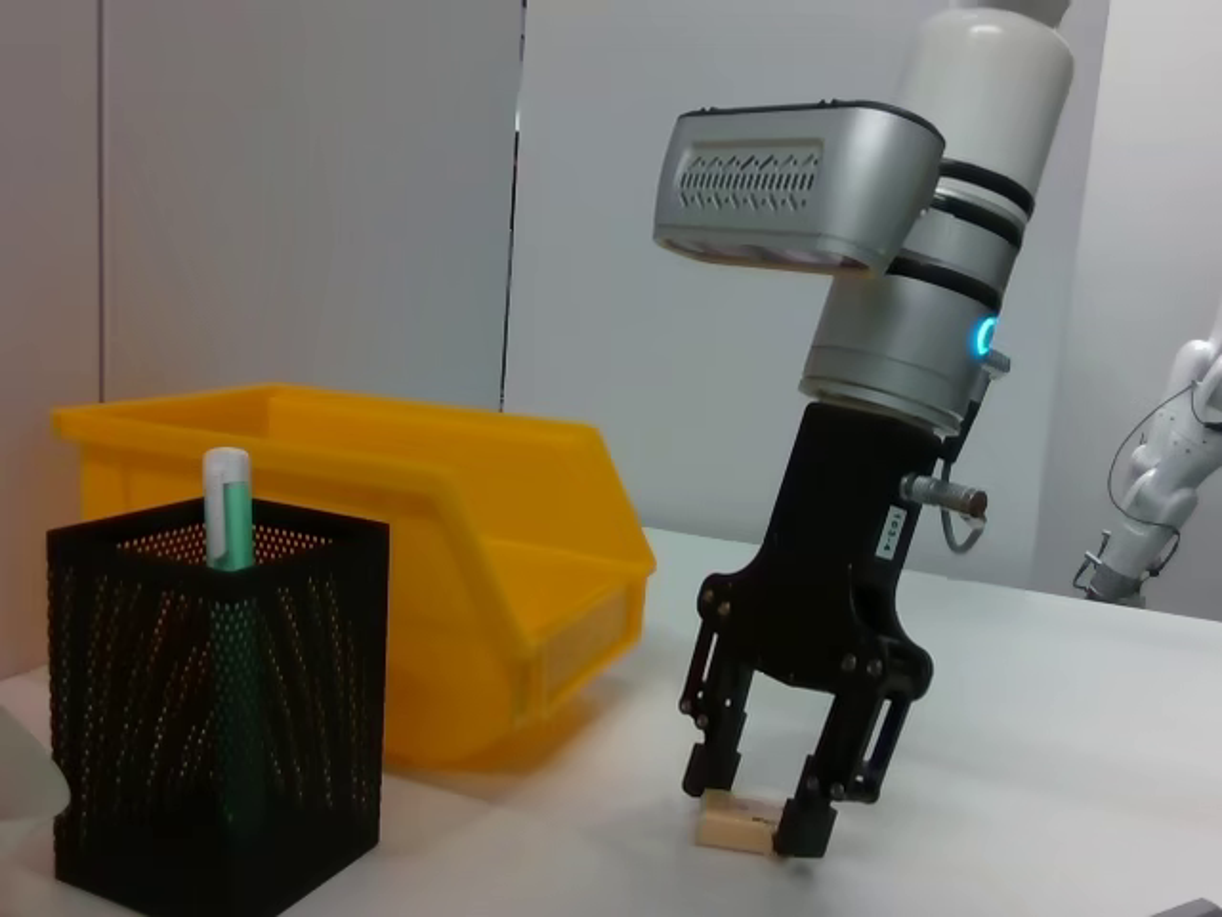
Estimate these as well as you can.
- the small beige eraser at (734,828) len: 1.1 in
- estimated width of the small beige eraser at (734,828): 0.8 in
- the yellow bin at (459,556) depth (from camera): 16.4 in
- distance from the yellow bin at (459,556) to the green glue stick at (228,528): 3.2 in
